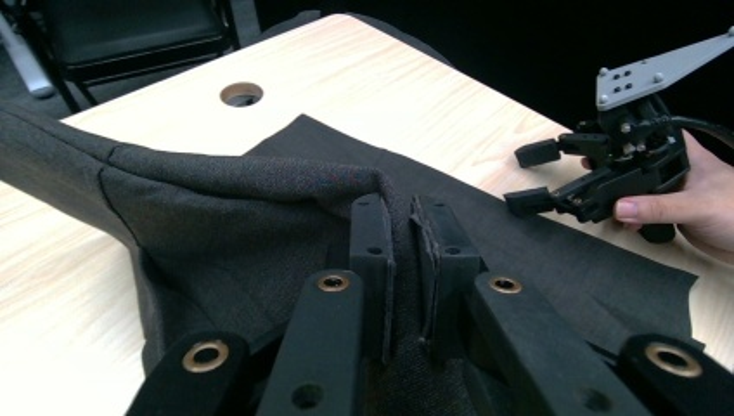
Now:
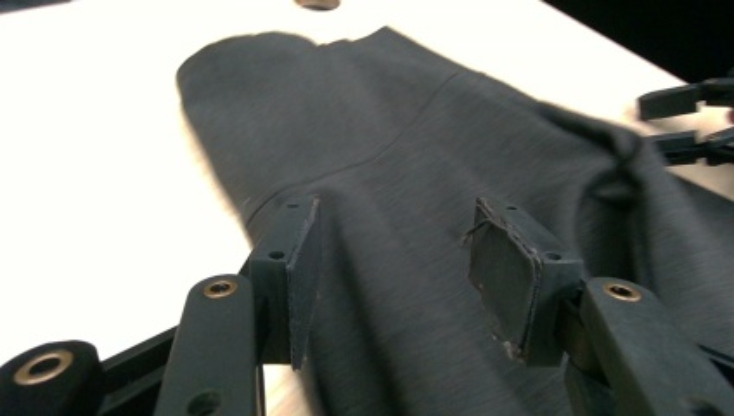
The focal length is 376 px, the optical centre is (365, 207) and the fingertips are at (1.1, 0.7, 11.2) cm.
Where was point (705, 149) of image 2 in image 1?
[553, 203]
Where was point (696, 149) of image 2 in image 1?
[548, 203]
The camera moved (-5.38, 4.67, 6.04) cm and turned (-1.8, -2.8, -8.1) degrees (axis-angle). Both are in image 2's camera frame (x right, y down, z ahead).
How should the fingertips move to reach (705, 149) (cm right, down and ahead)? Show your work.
Match in image 1: (553, 203)
Lens distortion: small
Corrected for the turn = (553, 203) rotated by (1.8, 2.8, 8.1) degrees = (576, 220)
Parallax in x = 576 − 705 = -129 px
Pixels from centre = 576 − 365 = 211 px
Depth = (focal length × move right − pixels from centre × move ahead) / parallax = (376 × (-5.38) − 211 × 6.04) / (-129) = (-2022.88 − 1274.44) / (-129) = -3297.32 / (-129) = 25.6 cm
Right of the camera ≈ 23.4 cm
Down from the camera ≈ -3.9 cm
Offset = (right, down, depth) − fingertips = (23.4, -3.9, 25.6) − (1.1, 0.7, 11.2) = (22.3, -4.6, 14.4) cm
If I closed now, would that point be between the fingertips? no
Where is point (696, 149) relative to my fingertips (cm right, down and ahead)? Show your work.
Match in image 1: (548, 203)
Lens distortion: small
Corrected for the turn = (548, 203) rotated by (1.8, 2.8, 8.1) degrees = (571, 219)
Parallax in x = 571 − 696 = -125 px
Pixels from centre = 571 − 365 = 206 px
Depth = (focal length × move right − pixels from centre × move ahead) / parallax = (376 × (-5.38) − 206 × 6.04) / (-125) = (-2022.88 − 1244.24) / (-125) = -3267.12 / (-125) = 26.1 cm
Right of the camera ≈ 23.3 cm
Down from the camera ≈ -4.0 cm
Offset = (right, down, depth) − fingertips = (23.3, -4.0, 26.1) − (1.1, 0.7, 11.2) = (22.2, -4.7, 14.9) cm
If I closed now, would that point be between the fingertips? no
